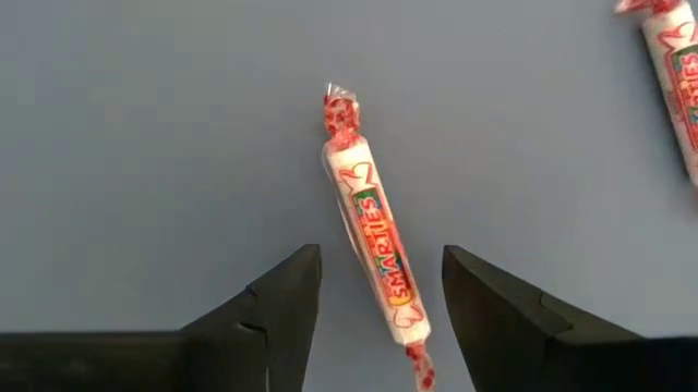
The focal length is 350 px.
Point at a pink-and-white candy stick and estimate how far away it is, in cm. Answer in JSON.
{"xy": [371, 235], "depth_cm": 10.1}
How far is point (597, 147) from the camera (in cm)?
12.4
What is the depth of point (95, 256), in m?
0.100
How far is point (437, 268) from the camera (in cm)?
11.7
